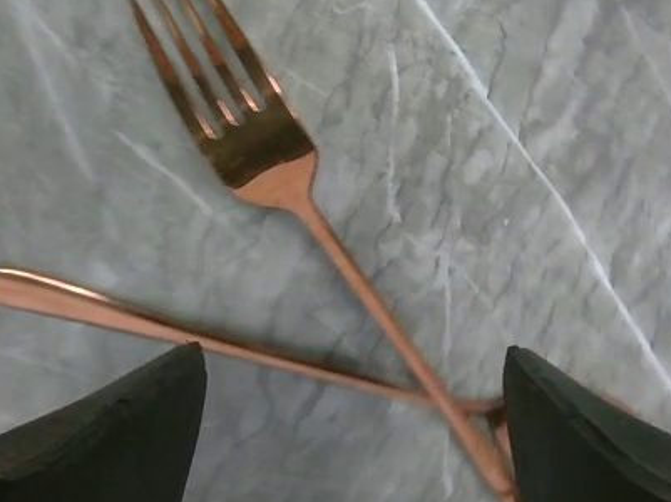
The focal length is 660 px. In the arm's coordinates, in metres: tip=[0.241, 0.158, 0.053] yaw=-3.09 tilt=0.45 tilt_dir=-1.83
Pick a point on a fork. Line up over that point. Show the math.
Fork: pixel (253, 141)
Where the gripper would land: (332, 274)
Error right in the picture ≈ -0.019 m
Error up in the picture ≈ 0.042 m
Picture right, in the arm's axes = (cos(yaw), sin(yaw)) = (cos(-3.09), sin(-3.09)) = (-0.999, -0.052)
Picture up, in the arm's axes = (-sin(yaw), cos(yaw)) = (0.052, -0.999)
Move = error right * picture right + error up * picture up = -0.019 * (-0.999, -0.052) + 0.042 * (0.052, -0.999) = (0.021, -0.041) m
New position = tip + move = (0.241, 0.158) + (0.021, -0.041) = (0.262, 0.117) m
Distance to move = sqrt(0.021^2 + (-0.041)^2) = 0.046 m
Lined up before the move (within 0.02 m)? 0.046 >= 0.02, so no
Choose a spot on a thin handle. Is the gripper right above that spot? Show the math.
Thin handle: pixel (481, 447)
Where the gripper would land: (332, 274)
Error right in the picture ≈ 0.047 m
Error up in the picture ≈ -0.063 m
Picture right, in the arm's axes = (cos(yaw), sin(yaw)) = (cos(-3.09), sin(-3.09)) = (-0.999, -0.052)
Picture up, in the arm's axes = (-sin(yaw), cos(yaw)) = (0.052, -0.999)
Move = error right * picture right + error up * picture up = 0.047 * (-0.999, -0.052) + (-0.063) * (0.052, -0.999) = (-0.050, 0.060) m
New position = tip + move = (0.241, 0.158) + (-0.050, 0.060) = (0.191, 0.218) m
Distance to move = sqrt((-0.050)^2 + 0.060^2) = 0.078 m
Lined up (within 0.02 m)? 0.078 >= 0.02, so no
